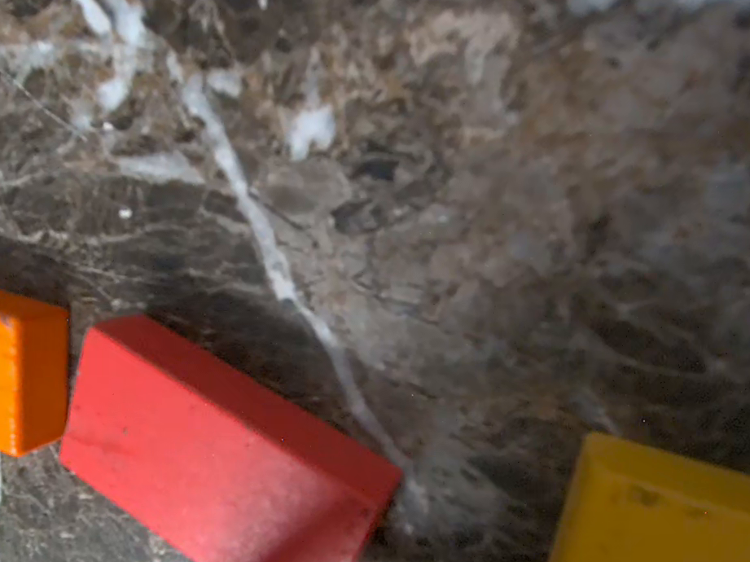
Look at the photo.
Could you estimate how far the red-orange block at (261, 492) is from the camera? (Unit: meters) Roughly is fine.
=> 0.09m, roughly.
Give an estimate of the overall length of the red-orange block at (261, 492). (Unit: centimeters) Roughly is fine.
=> Probably 6cm.
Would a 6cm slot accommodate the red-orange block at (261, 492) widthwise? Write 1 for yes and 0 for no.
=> 1
